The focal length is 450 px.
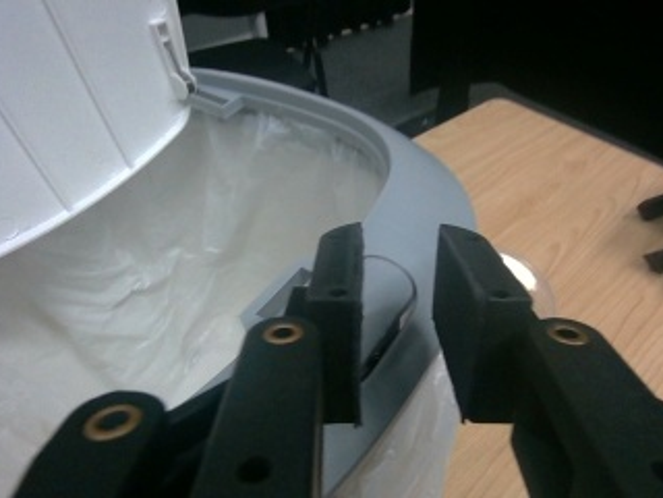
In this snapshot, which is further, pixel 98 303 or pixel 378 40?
pixel 378 40

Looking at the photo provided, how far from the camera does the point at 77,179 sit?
0.639ft

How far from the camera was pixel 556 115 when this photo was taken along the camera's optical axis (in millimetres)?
1616

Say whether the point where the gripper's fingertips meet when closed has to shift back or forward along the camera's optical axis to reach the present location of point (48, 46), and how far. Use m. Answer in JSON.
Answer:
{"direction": "forward", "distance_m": 0.058}

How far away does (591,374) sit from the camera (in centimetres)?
6.0

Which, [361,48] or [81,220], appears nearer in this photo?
[81,220]

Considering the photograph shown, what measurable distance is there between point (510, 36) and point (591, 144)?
3.970 ft

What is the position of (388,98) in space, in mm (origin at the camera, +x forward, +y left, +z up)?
(1913, -246, 643)

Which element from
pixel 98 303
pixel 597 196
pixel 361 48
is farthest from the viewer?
pixel 361 48

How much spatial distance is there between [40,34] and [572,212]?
0.510 meters

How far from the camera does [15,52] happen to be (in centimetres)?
16.4

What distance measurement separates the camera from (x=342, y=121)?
0.610 ft

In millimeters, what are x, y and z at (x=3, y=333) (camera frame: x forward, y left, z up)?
(240, 168, -43)

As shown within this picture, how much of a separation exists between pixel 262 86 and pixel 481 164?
43.5cm

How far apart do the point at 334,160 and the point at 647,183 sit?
510 millimetres

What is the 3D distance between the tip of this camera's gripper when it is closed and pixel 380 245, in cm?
1.5

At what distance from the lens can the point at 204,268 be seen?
29.3 centimetres

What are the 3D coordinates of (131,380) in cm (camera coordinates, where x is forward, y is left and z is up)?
(28.9, 12.5, -8.3)

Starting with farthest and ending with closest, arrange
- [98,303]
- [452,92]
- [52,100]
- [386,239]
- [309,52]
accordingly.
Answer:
[452,92] → [309,52] → [98,303] → [52,100] → [386,239]

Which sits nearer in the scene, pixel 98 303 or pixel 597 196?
pixel 98 303

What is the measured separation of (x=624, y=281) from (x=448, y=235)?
0.423 meters

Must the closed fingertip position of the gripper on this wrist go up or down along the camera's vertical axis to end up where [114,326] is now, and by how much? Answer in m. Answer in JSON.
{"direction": "down", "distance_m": 0.039}

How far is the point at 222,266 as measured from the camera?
290 millimetres

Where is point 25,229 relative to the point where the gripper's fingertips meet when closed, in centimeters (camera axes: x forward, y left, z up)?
(7.3, 13.8, 1.5)

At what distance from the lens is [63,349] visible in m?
0.262

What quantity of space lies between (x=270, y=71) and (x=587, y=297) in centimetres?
102.9

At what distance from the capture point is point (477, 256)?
0.293ft
